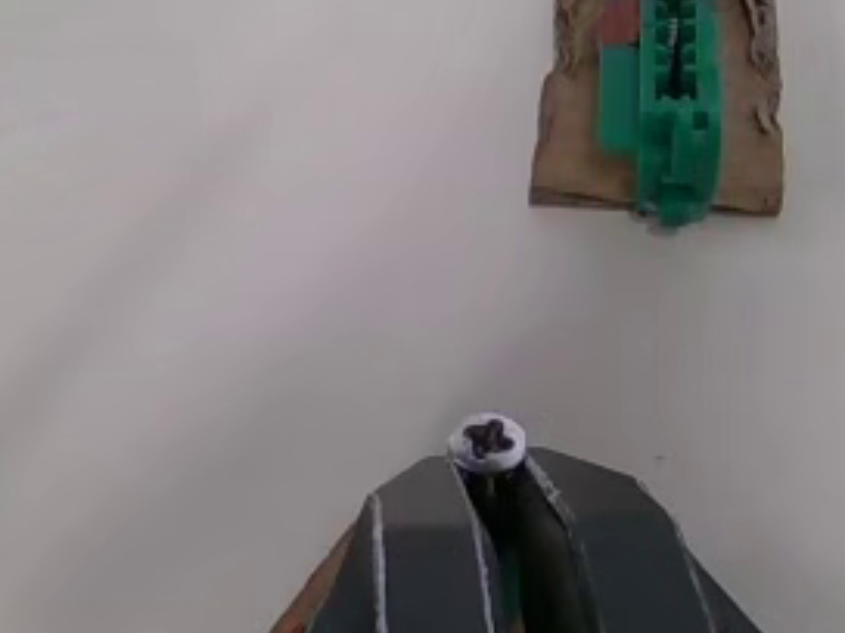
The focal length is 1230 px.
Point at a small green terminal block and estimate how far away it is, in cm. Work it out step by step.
Pixel: (653, 32)
Edges: (598, 35), (716, 35)
Size in pixels = 716 − 598 = 118 px
Real size ≈ 1.3 cm
Depth = focal length × real size ÷ size in pixels = 1230 × 1.3 ÷ 118 = 13.6 cm
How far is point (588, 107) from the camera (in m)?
0.139
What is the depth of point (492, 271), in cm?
13.4
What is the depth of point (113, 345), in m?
0.133
